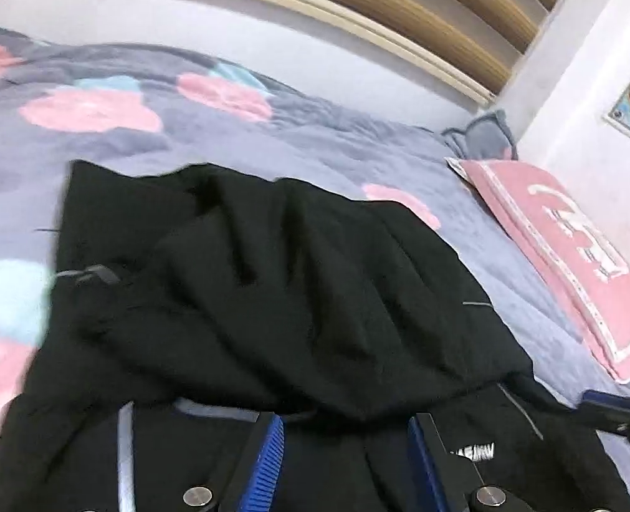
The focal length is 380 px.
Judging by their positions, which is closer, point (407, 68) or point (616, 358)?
point (616, 358)

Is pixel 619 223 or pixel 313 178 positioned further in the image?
pixel 619 223

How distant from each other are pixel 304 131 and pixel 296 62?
271 mm

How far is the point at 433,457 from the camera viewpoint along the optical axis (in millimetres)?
80

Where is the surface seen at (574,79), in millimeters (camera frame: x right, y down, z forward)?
(749, -577, 881)

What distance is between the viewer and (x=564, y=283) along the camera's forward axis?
656 mm

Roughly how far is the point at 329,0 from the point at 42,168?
71.7cm

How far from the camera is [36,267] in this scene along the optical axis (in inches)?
8.77

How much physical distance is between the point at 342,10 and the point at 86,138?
65.6 centimetres

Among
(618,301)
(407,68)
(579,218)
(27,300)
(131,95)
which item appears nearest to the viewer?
(27,300)

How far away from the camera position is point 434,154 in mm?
967

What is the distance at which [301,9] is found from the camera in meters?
0.74

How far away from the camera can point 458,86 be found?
1.01m

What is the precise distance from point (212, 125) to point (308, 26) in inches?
17.00

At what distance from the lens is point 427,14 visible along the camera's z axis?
83.0 centimetres

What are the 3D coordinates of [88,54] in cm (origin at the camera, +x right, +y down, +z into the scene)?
(-45.2, -42.1, 59.4)

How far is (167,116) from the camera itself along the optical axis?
526 mm
